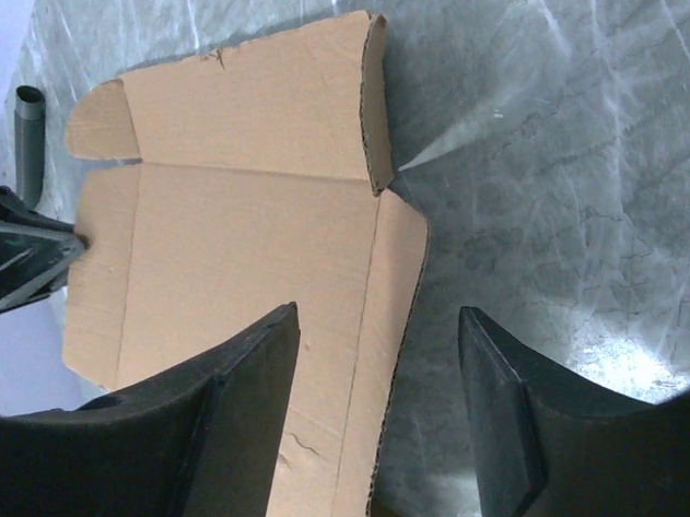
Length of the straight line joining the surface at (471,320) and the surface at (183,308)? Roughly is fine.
Looks like 0.22 metres.
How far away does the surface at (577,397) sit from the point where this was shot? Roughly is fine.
Its depth is about 0.07 metres.
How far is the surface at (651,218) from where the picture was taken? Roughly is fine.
The depth is 0.12 metres.
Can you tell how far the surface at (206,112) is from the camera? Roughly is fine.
Depth: 0.26 metres.
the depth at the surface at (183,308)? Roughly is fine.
Somewhere near 0.30 metres.
